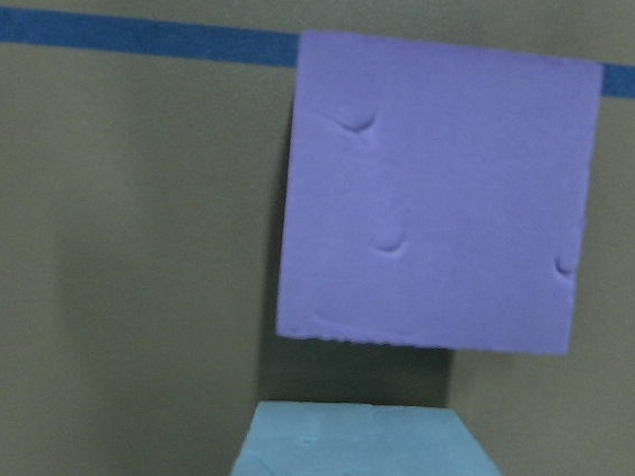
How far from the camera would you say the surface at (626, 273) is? 6.8 in
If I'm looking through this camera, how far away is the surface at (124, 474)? 6.7 in
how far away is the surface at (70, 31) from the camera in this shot 6.0 in
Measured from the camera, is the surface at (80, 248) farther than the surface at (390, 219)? yes
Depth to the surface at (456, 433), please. 5.9 in
